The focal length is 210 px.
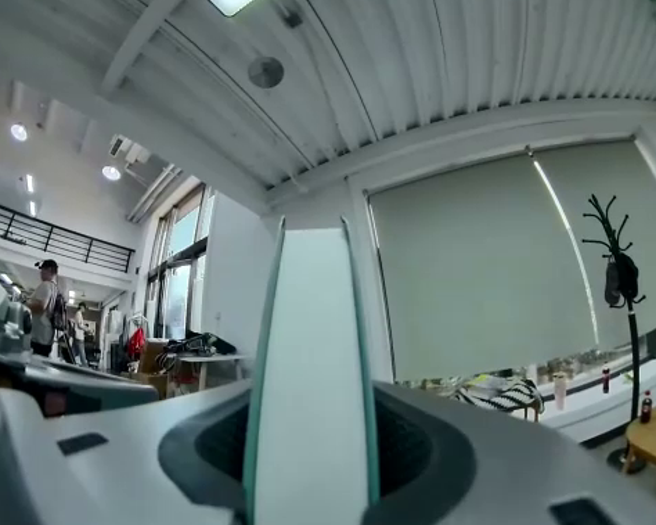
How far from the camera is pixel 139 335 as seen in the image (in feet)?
11.063

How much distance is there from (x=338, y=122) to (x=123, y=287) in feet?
23.924

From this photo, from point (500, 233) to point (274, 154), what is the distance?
7.314 ft

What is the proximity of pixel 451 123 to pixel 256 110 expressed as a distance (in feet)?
5.812

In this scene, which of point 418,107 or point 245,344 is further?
point 245,344

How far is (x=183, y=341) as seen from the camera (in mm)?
1647

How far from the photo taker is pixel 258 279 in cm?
229.4

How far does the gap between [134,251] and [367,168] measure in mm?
7582

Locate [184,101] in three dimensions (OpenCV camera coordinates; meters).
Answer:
(-1.131, -1.334, 1.240)

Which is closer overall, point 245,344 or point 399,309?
point 399,309

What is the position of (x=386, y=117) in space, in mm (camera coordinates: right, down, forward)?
(556, -1350, 1704)

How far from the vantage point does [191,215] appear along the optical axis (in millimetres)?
4423

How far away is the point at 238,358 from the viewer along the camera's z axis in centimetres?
168.5

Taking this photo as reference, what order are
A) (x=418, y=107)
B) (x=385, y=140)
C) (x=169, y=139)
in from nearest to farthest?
(x=169, y=139)
(x=418, y=107)
(x=385, y=140)

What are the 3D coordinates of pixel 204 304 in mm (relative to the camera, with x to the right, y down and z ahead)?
(-1783, 586, 2652)

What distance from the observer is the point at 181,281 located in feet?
11.115

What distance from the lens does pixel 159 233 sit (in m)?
5.227

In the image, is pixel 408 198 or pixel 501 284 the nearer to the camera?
pixel 501 284

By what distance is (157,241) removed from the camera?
5114mm

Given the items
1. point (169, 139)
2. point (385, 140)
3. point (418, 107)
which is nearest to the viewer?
point (169, 139)

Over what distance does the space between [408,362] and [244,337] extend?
5.670ft

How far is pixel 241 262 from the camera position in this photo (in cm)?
251.1

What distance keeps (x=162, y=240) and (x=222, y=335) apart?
4641mm
